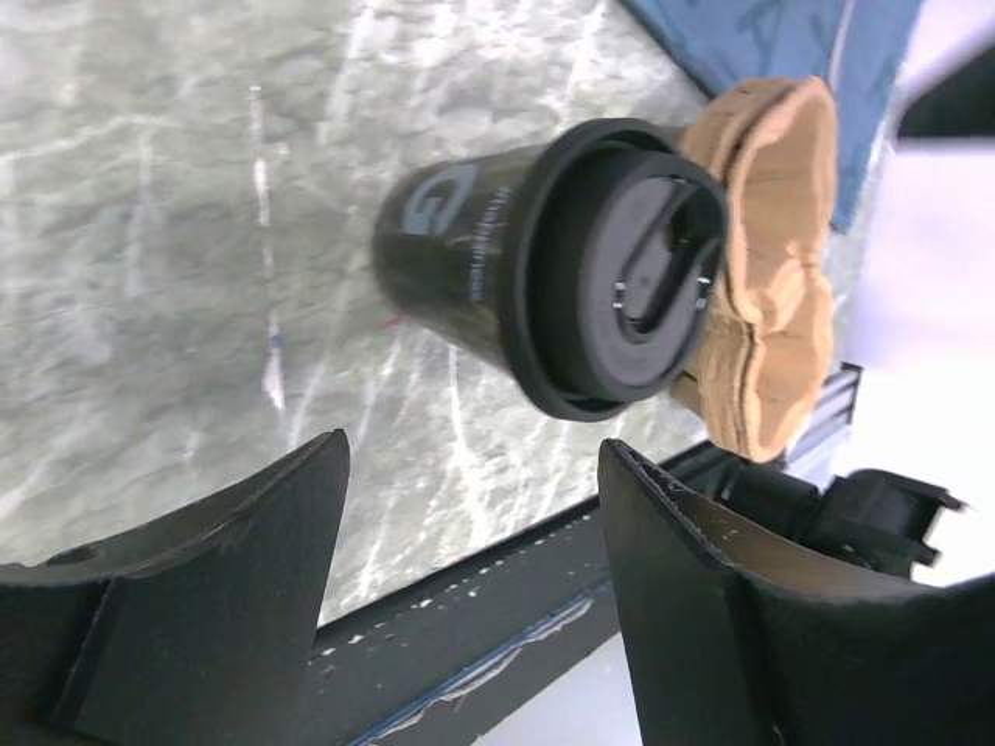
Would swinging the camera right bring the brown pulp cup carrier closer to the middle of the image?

Yes.

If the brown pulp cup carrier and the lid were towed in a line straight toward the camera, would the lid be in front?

Yes.

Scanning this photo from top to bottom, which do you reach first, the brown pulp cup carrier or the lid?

The brown pulp cup carrier.

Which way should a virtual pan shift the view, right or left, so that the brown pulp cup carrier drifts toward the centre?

Right.

